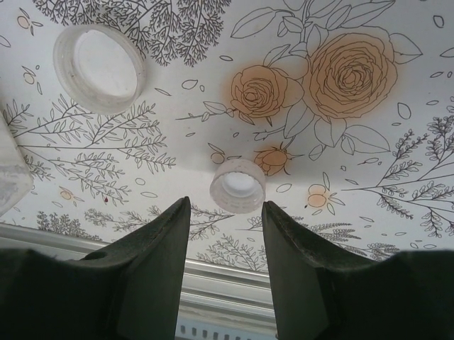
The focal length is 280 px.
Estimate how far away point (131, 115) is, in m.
0.152
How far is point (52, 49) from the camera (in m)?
0.137
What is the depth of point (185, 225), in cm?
13.2
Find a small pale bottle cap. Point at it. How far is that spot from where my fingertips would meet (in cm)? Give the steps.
Where the fingertips would meet: at (225, 204), depth ≈ 14.9 cm
Small pale bottle cap: at (237, 188), depth ≈ 15.5 cm
Forward = object depth − fingertip depth = 15.5 − 14.9 = 0.6 cm
Right of the fingertips ≈ 0.7 cm
Down from the fingertips ≈ -0.8 cm
Distance = √(forward² + right² + down²) = √(0.6² + 0.7² + (-0.8)²) = 1.2 cm
